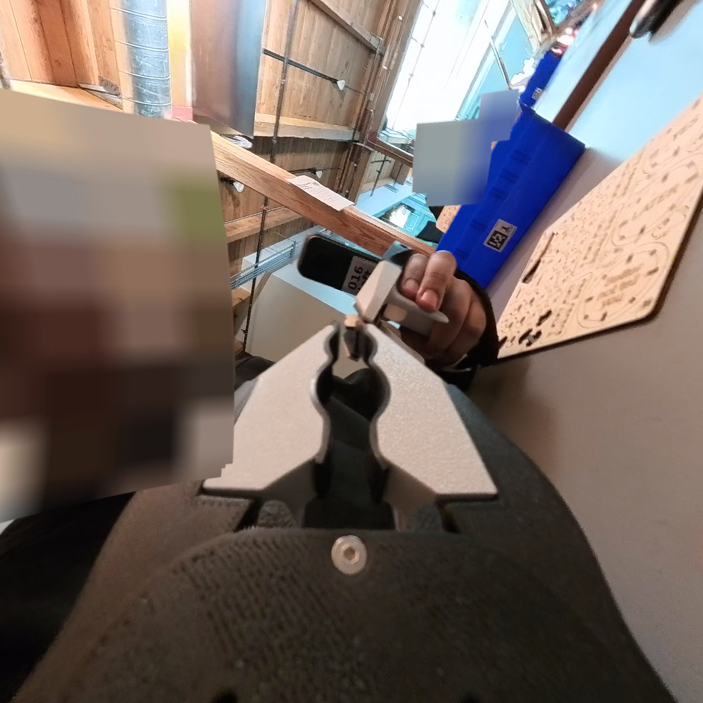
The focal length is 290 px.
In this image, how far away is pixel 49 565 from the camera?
235 mm

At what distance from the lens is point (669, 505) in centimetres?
9.4

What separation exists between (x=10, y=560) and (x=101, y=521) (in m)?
0.056

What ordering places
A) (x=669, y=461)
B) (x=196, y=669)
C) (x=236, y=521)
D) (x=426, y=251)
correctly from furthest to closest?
(x=426, y=251) > (x=669, y=461) > (x=236, y=521) > (x=196, y=669)

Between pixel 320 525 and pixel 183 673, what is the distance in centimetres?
28.4

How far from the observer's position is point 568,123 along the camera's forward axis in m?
0.572

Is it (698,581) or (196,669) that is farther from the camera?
(698,581)

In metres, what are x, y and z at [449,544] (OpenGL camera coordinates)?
(0.017, -0.034, -0.052)

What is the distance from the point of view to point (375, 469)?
3.07 inches

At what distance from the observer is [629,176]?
0.227 m

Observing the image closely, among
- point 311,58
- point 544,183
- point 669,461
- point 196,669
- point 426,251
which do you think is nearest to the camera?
point 196,669

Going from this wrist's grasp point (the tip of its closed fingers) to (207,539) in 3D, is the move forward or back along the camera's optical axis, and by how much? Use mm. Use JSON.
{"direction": "back", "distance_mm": 97}

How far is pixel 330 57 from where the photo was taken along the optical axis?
418.3 cm

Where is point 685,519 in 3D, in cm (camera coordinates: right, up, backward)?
(10.0, -5.1, -8.9)

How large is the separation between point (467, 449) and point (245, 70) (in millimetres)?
2764

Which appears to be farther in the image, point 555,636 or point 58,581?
point 58,581

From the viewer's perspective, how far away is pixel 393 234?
6.466 ft

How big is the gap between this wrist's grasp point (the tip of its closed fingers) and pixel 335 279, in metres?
0.157

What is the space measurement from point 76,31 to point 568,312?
3.210 metres

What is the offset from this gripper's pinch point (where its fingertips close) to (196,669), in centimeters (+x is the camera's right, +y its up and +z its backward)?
(-2.0, -5.6, 11.4)

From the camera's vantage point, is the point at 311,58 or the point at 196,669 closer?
the point at 196,669

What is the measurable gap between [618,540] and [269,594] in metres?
0.124

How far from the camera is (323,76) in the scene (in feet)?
13.883

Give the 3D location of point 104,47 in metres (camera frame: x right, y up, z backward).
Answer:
(-1.637, 2.012, -1.952)

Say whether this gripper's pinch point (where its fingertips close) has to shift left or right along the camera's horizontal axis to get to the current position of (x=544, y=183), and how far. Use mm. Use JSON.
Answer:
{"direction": "right", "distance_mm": 264}

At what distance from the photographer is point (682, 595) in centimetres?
8.1

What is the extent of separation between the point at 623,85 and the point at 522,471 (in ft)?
1.837
